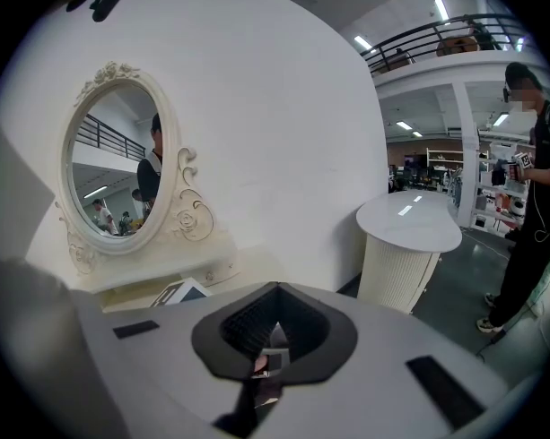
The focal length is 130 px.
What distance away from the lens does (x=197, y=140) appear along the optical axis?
0.392 meters

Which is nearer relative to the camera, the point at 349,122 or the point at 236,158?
the point at 236,158

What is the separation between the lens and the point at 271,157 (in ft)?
1.693

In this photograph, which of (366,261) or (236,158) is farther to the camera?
(366,261)

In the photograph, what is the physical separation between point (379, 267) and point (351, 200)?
0.428 meters

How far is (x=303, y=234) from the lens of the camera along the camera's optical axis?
665 millimetres

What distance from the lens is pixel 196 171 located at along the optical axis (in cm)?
41.4

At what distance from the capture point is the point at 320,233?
2.351ft

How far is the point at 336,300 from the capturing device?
74mm

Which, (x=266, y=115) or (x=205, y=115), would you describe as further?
(x=266, y=115)

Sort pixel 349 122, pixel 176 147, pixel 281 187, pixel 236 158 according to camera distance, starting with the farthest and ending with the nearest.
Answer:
1. pixel 349 122
2. pixel 281 187
3. pixel 236 158
4. pixel 176 147

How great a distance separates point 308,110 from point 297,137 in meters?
0.169

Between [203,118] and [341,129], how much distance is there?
70.2cm

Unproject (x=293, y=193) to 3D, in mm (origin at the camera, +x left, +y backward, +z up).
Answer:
(-84, -593, 118)

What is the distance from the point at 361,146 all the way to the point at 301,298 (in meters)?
1.013

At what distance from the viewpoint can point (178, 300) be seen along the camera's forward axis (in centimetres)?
8.4

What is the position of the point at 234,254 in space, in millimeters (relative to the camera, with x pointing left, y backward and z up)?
(119, -387, -105)

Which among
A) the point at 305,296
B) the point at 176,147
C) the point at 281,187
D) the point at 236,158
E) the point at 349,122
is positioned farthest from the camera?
the point at 349,122

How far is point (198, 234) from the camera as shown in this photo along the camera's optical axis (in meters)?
0.426

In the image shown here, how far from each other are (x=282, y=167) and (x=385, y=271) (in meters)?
0.688

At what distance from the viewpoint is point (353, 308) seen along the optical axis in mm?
63

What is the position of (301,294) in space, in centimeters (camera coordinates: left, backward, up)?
(-1.8, -8.5, -5.1)

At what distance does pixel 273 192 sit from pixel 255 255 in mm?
262
